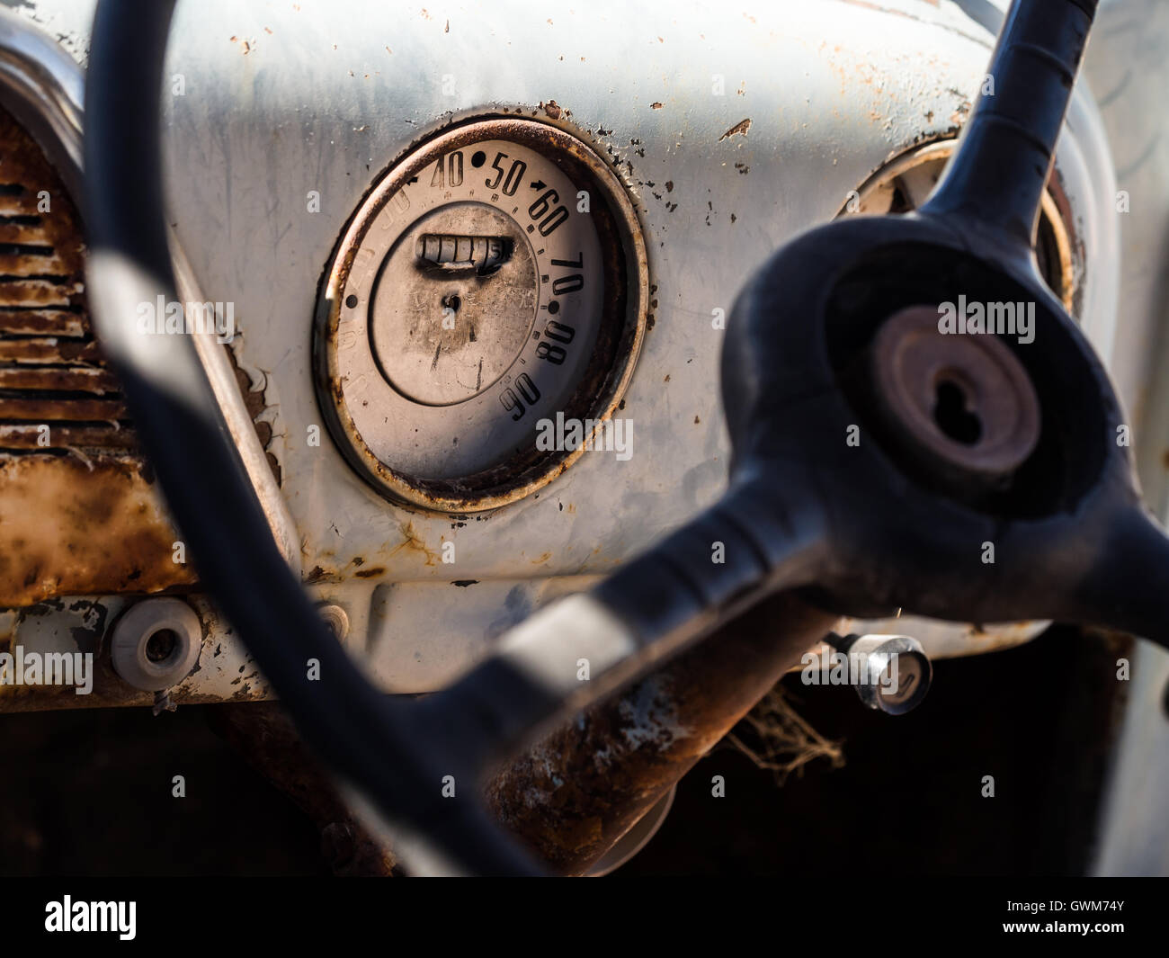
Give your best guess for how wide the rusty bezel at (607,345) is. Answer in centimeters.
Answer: Roughly 12.3 cm.
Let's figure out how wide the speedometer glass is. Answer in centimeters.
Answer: Roughly 12.3 cm.
